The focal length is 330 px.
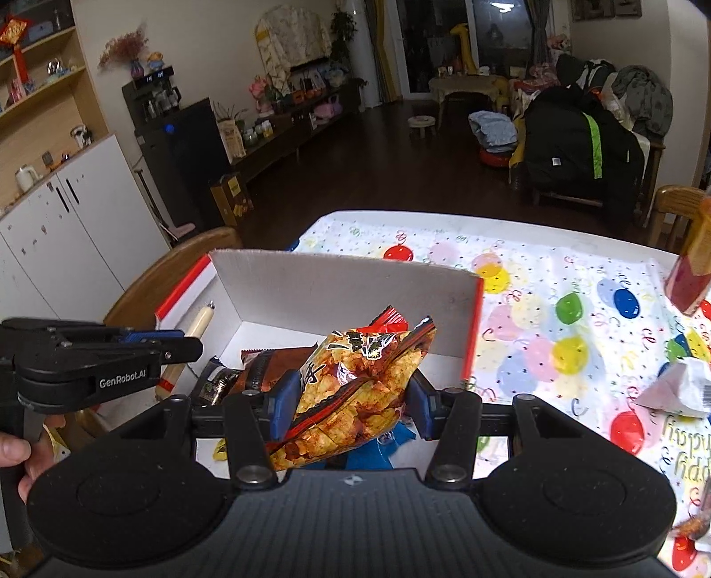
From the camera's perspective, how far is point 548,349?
290 mm

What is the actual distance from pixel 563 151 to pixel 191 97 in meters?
2.441

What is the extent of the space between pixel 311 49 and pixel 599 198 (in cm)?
318.1

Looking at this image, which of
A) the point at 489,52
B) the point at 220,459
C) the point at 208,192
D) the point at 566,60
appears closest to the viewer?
the point at 220,459

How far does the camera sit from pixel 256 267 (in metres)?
0.321

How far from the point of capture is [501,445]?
0.235m

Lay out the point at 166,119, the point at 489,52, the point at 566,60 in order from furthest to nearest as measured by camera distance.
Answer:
the point at 489,52
the point at 566,60
the point at 166,119

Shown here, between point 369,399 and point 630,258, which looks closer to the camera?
point 369,399

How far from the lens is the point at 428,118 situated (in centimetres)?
275.1

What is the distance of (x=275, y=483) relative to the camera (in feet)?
0.183

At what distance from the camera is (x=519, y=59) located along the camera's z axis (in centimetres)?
304.3

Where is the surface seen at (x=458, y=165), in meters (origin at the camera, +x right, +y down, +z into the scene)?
(0.785, -0.960, 2.211)

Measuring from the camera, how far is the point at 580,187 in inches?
54.19

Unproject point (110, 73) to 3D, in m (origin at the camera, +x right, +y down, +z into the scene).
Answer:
(-1.500, -1.393, 1.302)

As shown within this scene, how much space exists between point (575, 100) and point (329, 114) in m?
2.566

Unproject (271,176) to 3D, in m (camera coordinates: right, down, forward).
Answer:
(-0.683, -1.027, 2.669)

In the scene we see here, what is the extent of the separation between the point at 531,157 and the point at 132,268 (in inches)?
87.02

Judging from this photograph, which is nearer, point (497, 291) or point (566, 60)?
point (497, 291)

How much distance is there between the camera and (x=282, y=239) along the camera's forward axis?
188.7 cm

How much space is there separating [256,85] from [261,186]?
3.367 ft

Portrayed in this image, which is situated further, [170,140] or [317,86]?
[317,86]

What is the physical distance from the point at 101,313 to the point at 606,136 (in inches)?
108.54

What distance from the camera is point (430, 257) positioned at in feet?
1.387
